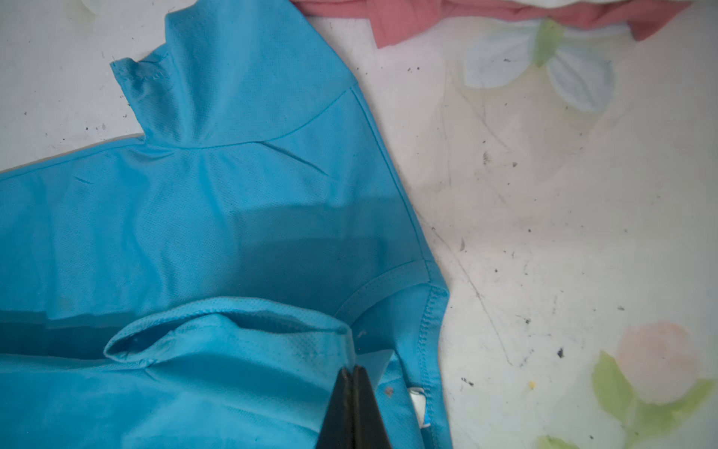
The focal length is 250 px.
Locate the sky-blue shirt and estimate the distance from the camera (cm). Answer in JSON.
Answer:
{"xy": [194, 233], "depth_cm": 20.6}

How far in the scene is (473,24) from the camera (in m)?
0.160

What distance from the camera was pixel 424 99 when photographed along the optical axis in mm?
168

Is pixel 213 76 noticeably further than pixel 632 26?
Yes

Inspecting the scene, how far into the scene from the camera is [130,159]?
211 mm

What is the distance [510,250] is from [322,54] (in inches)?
6.86

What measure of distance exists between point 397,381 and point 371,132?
0.530 feet

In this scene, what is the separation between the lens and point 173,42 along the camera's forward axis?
0.187 metres

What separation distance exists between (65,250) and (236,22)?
0.249 metres

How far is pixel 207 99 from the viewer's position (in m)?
0.193

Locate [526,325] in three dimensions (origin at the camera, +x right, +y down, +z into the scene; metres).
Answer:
(0.113, 0.053, 0.162)

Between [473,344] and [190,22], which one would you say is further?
[190,22]

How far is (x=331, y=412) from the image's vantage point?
69 millimetres

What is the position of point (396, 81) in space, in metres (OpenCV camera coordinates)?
(0.030, -0.100, 0.172)

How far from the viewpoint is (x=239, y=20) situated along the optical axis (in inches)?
7.16

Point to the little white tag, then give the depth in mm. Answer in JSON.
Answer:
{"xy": [416, 400], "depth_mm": 175}

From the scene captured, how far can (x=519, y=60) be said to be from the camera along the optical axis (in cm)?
15.5

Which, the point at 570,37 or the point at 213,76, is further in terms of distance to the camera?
the point at 213,76

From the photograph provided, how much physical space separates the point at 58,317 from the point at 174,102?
0.744ft
